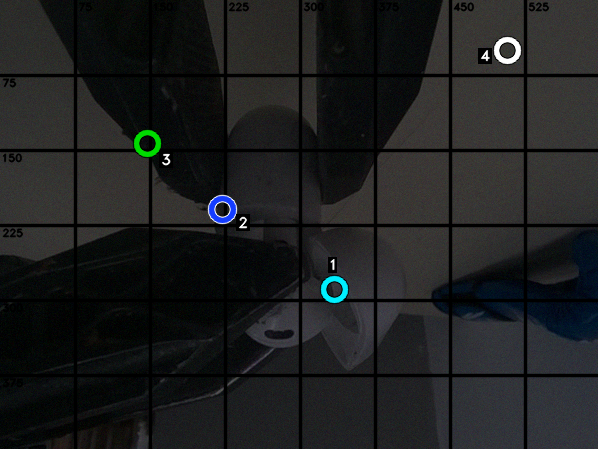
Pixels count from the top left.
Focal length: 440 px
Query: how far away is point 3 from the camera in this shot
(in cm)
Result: 6.7 cm
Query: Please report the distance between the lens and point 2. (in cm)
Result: 7.9 cm
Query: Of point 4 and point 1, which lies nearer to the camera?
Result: point 1
